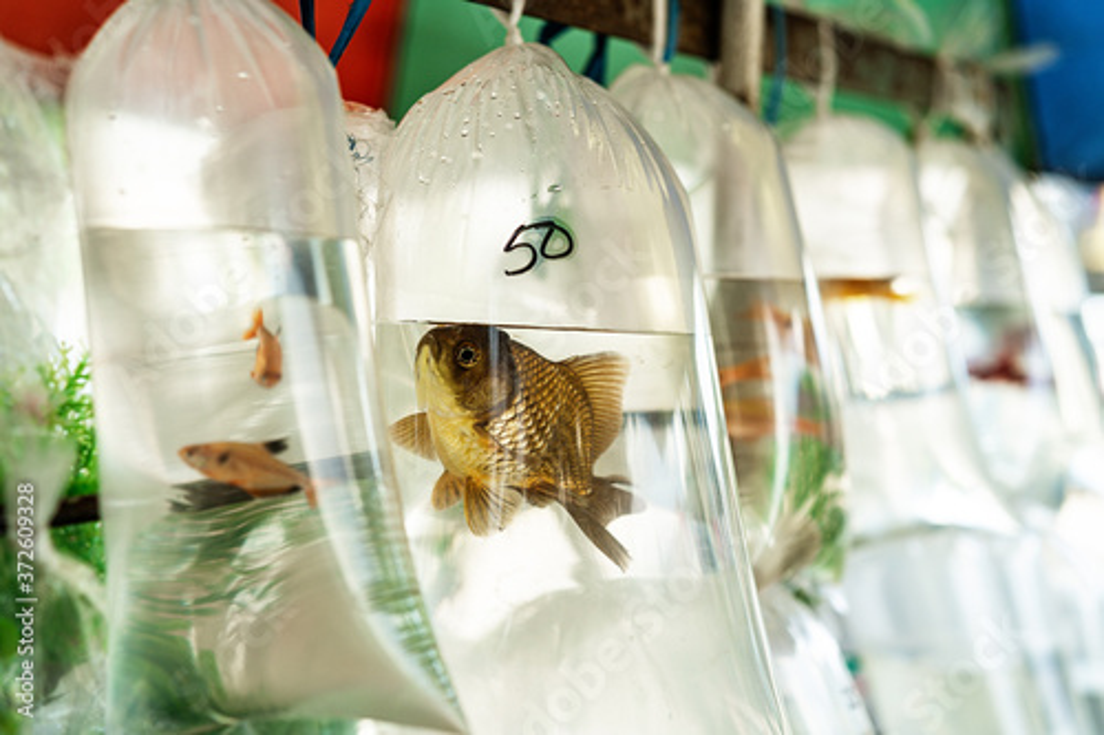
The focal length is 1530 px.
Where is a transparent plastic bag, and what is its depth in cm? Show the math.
Location: (919, 464)
Edge pixels: (835, 115), (981, 729)
Apparent span = √((981 − 835)² + (729 − 115)²) = 631 px
True span ≈ 43.7 cm
Distance from the camera = focal length × true span ÷ apparent span = 1530 × 43.7 ÷ 631 = 106.0 cm
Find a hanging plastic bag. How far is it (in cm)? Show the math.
Location: (564, 411)
Edge pixels: (517, 7), (630, 729)
Apparent span = √((630 − 517)² + (729 − 7)²) = 731 px
True span ≈ 32.4 cm
Distance from the camera = focal length × true span ÷ apparent span = 1530 × 32.4 ÷ 731 = 67.8 cm
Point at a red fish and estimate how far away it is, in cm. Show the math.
Location: (248, 466)
Edge pixels: (179, 451), (312, 484)
Apparent span = √((312 − 179)² + (484 − 451)²) = 137 px
True span ≈ 5.3 cm
Distance from the camera = focal length × true span ÷ apparent span = 1530 × 5.3 ÷ 137 = 59.2 cm
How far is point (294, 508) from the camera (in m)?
0.601
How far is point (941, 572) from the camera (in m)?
1.062
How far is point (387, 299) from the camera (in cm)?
69.5
